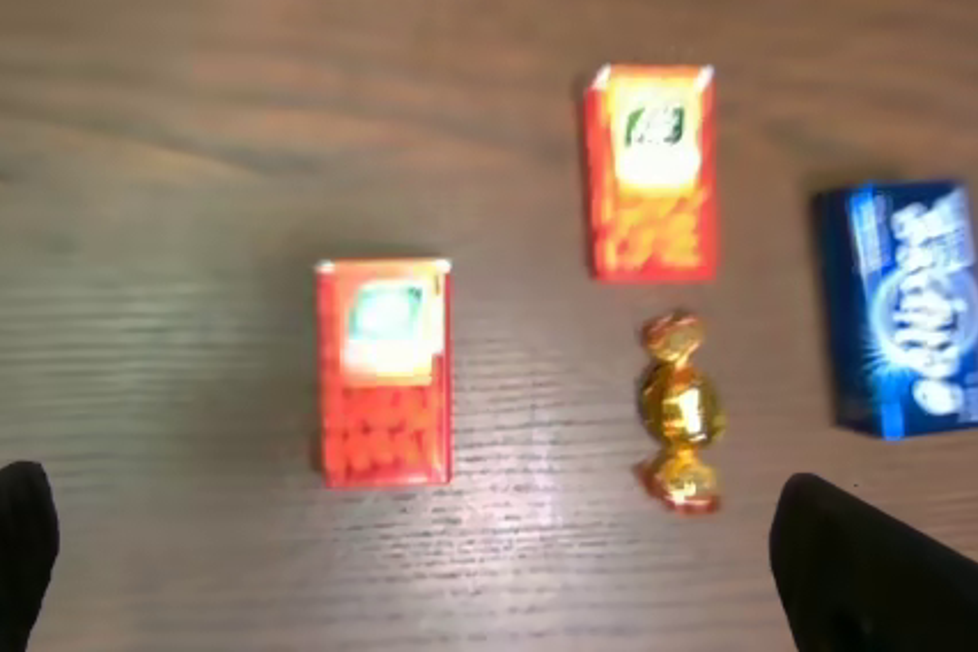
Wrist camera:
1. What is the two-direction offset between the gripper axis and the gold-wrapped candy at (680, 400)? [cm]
7.8 cm right and 6.7 cm down
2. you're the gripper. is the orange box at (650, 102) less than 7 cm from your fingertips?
No
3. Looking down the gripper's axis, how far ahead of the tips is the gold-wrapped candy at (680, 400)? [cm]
11.2 cm
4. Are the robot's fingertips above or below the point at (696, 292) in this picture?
Below
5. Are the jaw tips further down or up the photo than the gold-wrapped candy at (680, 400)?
Down
